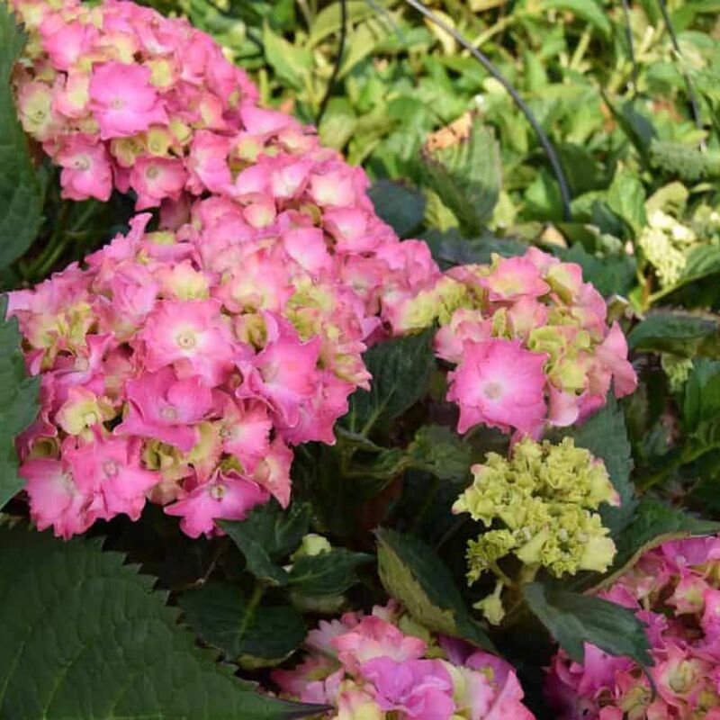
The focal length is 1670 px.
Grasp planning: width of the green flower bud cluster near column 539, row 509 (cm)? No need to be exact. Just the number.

7

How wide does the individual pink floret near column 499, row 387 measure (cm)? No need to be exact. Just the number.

4

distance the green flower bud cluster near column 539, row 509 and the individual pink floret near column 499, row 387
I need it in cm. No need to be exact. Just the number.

6

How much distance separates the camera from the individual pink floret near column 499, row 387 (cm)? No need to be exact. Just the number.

75

